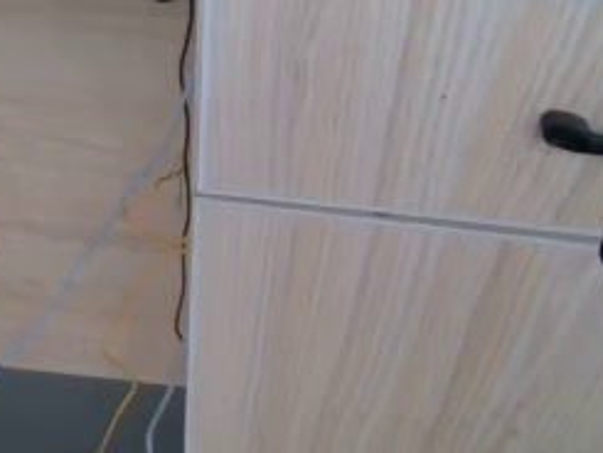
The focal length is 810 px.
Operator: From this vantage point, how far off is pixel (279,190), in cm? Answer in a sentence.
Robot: Pixel (279,190) sits 43.8 centimeters from the camera.
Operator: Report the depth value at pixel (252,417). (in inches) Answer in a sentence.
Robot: The range from the camera to pixel (252,417) is 22.4 inches.
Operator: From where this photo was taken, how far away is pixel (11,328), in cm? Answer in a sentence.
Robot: Looking through the camera, pixel (11,328) is about 125.3 centimeters away.
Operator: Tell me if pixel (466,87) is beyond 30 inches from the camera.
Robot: no
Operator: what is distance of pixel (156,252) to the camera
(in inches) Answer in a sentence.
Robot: Pixel (156,252) has a depth from the camera of 44.4 inches.
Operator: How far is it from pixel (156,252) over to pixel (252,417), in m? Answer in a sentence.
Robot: The estimated distance from pixel (252,417) to pixel (156,252) is 0.593 meters.
